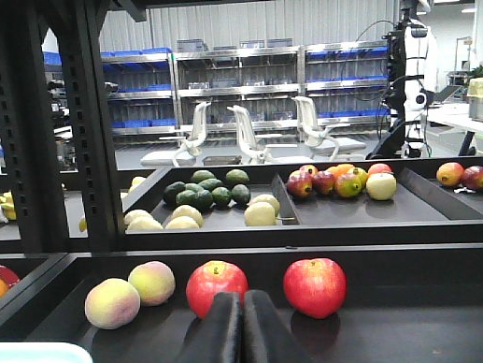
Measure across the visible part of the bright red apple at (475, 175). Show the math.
Actual size ≈ 7.1 cm
Edge pixels: (475, 166), (475, 190)
Size in the image = 190 − 166 = 24 px
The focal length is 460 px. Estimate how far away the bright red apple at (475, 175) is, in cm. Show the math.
Distance = focal length × actual size ÷ size in the image = 460 × 7.1 ÷ 24 = 136.1 cm
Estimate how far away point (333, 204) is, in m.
1.332
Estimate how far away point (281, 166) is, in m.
1.608
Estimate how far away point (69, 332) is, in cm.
72.6
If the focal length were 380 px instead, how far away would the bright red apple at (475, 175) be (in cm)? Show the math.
Distance = focal length × actual size ÷ size in the image = 380 × 7.1 ÷ 24 = 112.4 cm
